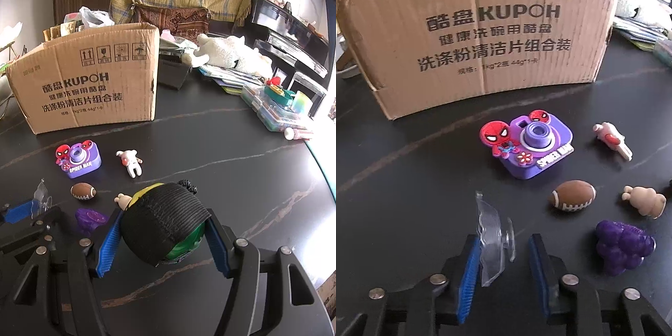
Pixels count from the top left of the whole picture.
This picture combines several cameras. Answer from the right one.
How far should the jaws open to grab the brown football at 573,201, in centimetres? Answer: 2.0
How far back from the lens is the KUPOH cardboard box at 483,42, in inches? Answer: 5.5
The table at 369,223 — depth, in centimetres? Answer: 14.0
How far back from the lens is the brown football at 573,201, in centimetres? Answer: 12.5
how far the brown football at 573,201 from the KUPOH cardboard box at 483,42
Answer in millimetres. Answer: 143
